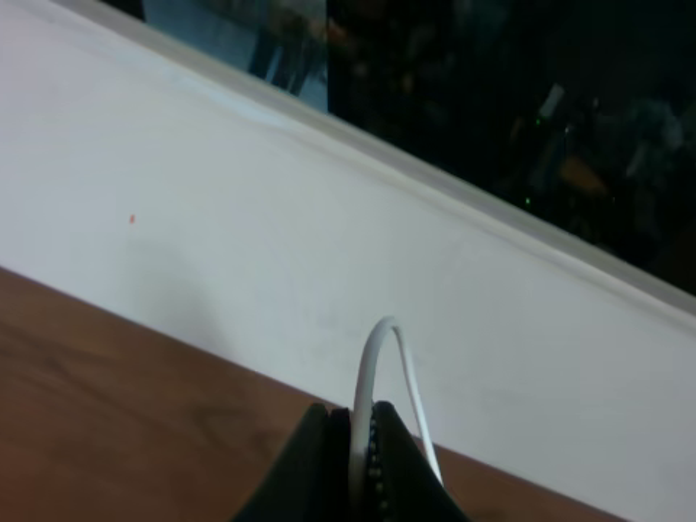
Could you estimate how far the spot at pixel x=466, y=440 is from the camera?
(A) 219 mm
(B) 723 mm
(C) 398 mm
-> B
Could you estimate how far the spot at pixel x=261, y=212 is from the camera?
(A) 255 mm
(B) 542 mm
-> B
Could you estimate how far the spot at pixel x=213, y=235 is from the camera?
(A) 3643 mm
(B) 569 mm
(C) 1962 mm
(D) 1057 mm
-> B
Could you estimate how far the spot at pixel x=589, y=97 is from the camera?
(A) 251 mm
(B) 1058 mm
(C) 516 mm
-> B
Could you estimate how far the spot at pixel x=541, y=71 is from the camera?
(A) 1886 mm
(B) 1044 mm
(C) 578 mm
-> B
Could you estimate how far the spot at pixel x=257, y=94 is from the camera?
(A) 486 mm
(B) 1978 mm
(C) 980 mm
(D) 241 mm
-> A
